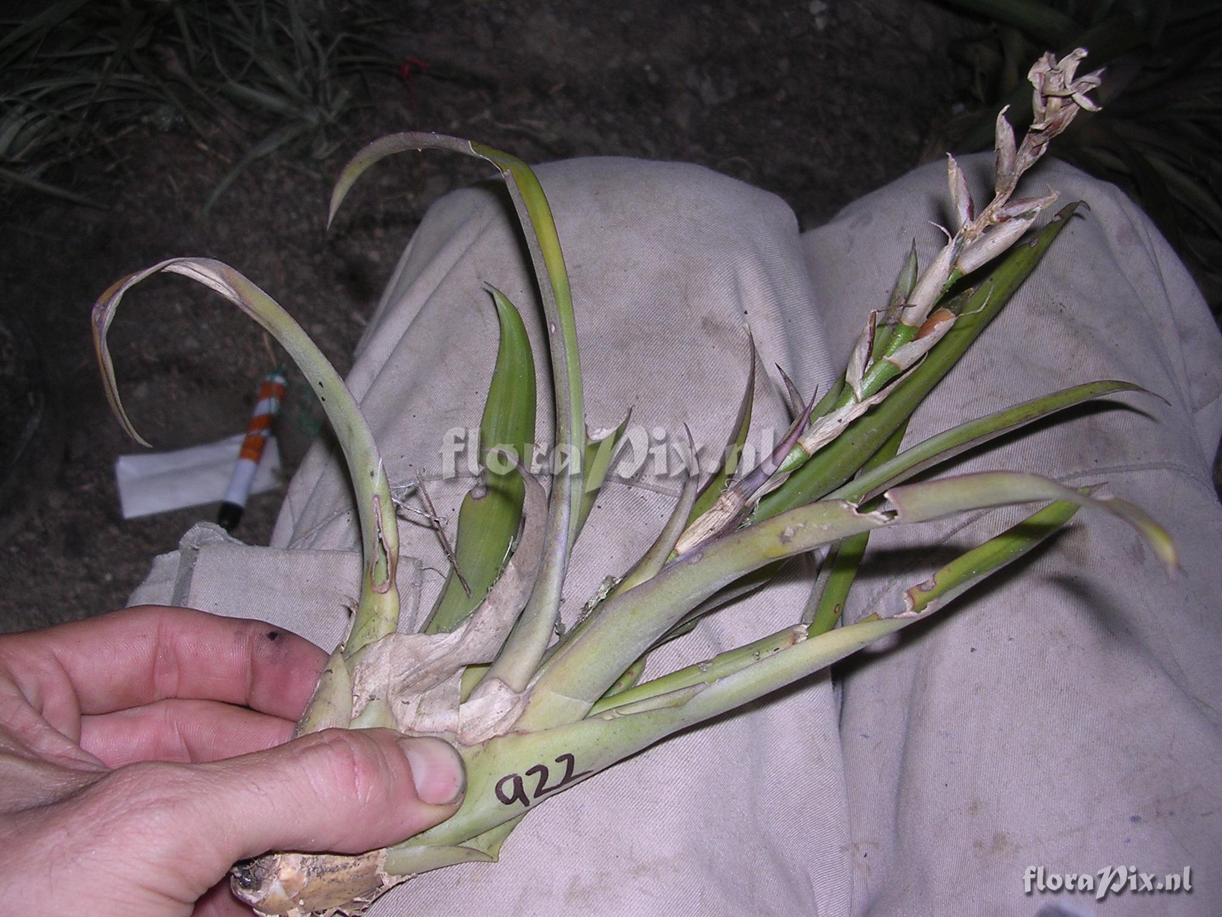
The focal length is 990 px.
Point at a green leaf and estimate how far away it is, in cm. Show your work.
Location: (564, 377)
Edges: (480, 147), (524, 685)
Apparent size = √((524 − 480)² + (685 − 147)²) = 540 px
True size ≈ 14.5 cm
Distance from the camera = focal length × true size / apparent size = 990 × 14.5 / 540 = 26.6 cm
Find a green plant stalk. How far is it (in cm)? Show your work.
Location: (728, 676)
Edges: (406, 843), (1090, 500)
Apparent size = √((1090 − 406)² + (843 − 500)²) = 765 px
True size ≈ 20.5 cm
Distance from the camera = focal length × true size / apparent size = 990 × 20.5 / 765 = 26.5 cm
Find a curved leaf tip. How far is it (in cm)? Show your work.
Location: (385, 151)
Edges: (332, 191), (469, 141)
Apparent size = √((469 − 332)² + (191 − 141)²) = 146 px
True size ≈ 3.9 cm
Distance from the camera = focal length × true size / apparent size = 990 × 3.9 / 146 = 26.4 cm
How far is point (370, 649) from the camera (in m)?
0.27
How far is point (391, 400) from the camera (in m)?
0.37
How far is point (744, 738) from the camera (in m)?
0.32
